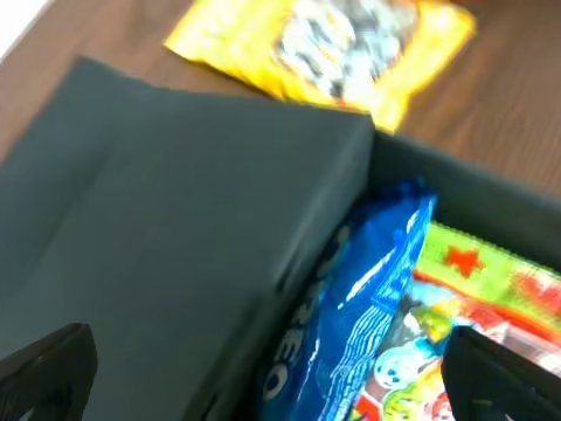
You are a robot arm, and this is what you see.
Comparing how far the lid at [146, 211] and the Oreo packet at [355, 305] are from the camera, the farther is the lid.
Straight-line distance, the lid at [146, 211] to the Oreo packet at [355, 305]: 12cm.
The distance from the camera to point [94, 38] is 30cm.
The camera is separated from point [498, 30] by 25cm.
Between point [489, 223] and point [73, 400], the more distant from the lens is point [489, 223].
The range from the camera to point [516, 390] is 7cm.
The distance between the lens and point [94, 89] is 28cm.
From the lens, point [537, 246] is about 17cm away.
